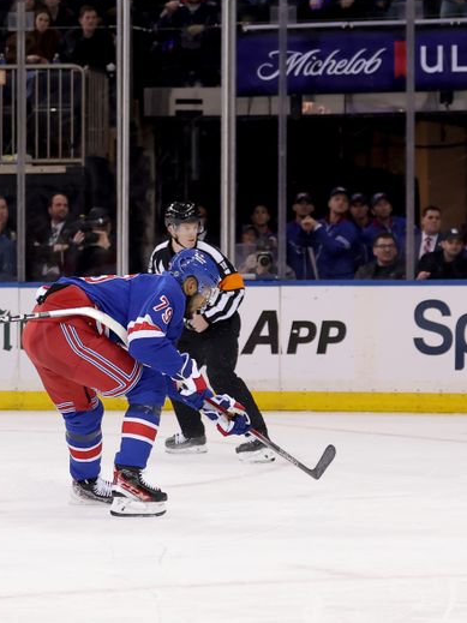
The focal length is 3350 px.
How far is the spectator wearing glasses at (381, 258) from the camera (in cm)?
2021.9
